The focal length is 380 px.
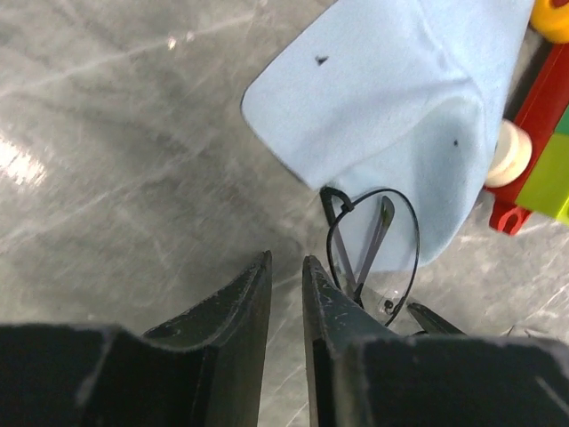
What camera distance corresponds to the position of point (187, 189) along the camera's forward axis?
0.13 meters

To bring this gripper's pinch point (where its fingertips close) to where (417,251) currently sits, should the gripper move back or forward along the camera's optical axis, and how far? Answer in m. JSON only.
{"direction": "forward", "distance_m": 0.024}

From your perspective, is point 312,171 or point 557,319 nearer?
point 312,171

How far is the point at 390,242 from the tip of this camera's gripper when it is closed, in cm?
5.3

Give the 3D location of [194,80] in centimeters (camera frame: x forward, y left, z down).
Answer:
(12.0, 2.8, -4.1)

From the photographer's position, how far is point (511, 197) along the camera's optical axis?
0.16 m

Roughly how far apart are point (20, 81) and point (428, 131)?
13.4 centimetres

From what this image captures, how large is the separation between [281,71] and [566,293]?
0.26 meters

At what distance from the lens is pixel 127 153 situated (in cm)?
12.1

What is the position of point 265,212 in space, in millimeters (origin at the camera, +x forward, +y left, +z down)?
(147, 7, 0)

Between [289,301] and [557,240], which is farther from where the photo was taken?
[557,240]

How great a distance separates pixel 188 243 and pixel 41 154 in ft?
0.17

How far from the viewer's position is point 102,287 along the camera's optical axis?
0.442 ft

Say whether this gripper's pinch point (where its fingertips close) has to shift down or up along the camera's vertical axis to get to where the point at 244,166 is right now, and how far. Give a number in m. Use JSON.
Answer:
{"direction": "up", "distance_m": 0.035}

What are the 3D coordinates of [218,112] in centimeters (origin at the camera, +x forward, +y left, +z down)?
(12.7, 2.1, -3.3)

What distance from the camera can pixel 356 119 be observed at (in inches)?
5.40

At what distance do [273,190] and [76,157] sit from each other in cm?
6.5

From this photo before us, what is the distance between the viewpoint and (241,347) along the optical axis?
85 millimetres

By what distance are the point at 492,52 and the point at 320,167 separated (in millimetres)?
83

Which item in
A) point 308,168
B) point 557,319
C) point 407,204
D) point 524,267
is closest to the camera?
point 308,168

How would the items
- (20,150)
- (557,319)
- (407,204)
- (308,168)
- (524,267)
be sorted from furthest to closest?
(557,319) → (524,267) → (407,204) → (308,168) → (20,150)

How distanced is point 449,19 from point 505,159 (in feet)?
0.19

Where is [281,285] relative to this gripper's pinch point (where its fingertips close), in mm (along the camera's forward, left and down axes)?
(14, 2, 12)

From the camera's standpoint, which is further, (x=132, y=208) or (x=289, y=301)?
(x=289, y=301)

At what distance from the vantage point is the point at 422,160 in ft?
0.51

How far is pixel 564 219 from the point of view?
0.470 feet

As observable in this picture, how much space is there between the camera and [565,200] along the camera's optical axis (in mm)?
139
